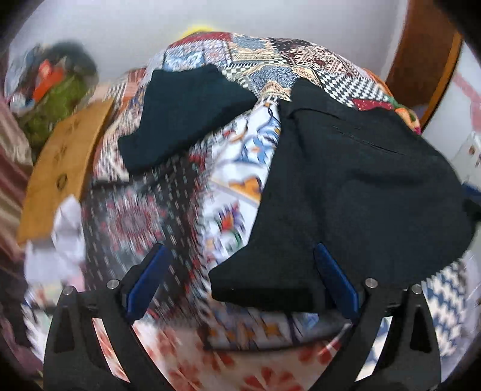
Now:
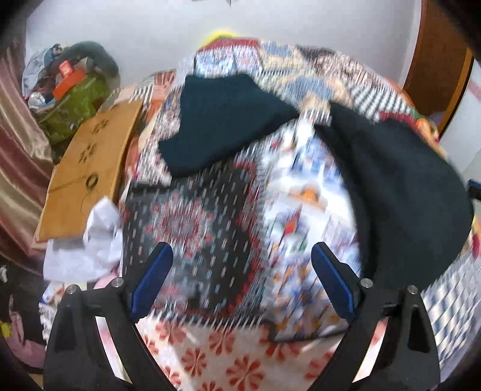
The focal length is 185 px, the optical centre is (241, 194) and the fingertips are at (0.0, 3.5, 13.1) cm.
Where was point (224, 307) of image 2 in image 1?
[170, 307]
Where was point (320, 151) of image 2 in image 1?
[269, 140]
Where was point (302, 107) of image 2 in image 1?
[260, 96]
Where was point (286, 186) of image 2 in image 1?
[228, 178]
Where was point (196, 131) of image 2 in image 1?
[154, 125]
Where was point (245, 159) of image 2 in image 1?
[197, 152]
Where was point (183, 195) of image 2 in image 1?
[136, 191]
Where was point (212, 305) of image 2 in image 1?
[161, 304]
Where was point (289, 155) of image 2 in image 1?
[235, 145]
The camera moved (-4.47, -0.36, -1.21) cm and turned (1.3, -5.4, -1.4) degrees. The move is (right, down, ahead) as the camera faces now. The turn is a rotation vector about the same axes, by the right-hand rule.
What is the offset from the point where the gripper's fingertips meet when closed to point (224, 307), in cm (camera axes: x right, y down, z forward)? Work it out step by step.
Match in image 1: (170, 307)
Lens distortion: too large to triangulate
Estimated depth: about 16.9 cm
Right of the camera: about -1.8 cm
Down from the camera: about 12.0 cm
Offset = (right, down, depth) - fingertips = (-1.8, 12.0, 16.9) - (0.0, 3.5, 13.1) = (-1.8, 8.5, 3.8) cm
Would the fingertips close on that exact spot? no
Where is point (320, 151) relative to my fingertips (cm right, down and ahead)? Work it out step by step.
Match in image 1: (269, 140)
Lens distortion: too large to triangulate
Estimated depth: about 20.3 cm
Right of the camera: about 9.5 cm
Down from the camera: about -5.1 cm
Offset = (right, down, depth) - fingertips = (9.5, -5.1, 20.3) - (0.0, 3.5, 13.1) = (9.5, -8.6, 7.2) cm
Would the fingertips close on that exact spot? no
